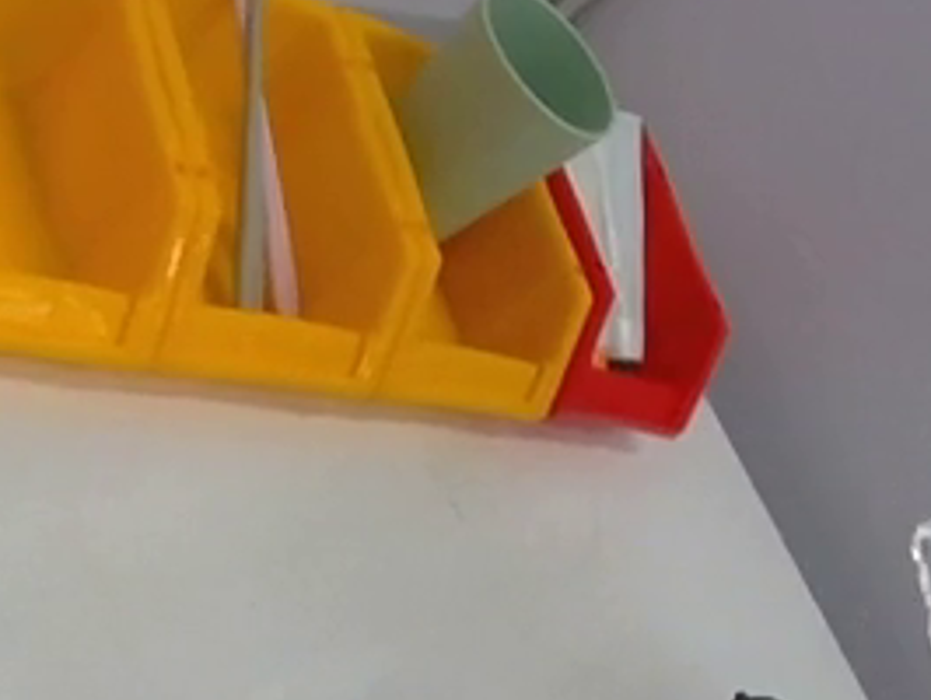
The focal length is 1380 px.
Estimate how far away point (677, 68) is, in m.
0.893
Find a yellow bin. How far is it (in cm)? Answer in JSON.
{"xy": [12, 197], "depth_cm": 55.1}
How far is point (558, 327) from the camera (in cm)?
67.6
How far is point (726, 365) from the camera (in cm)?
90.8
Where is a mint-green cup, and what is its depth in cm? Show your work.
Position in the image: (509, 92)
Edges: (444, 44), (538, 179)
Apparent size = sqrt((538 - 444)^2 + (179 - 44)^2) = 165 px
True size: about 7.5 cm
Depth = focal length * true size / apparent size = 1380 * 7.5 / 165 = 62.7 cm
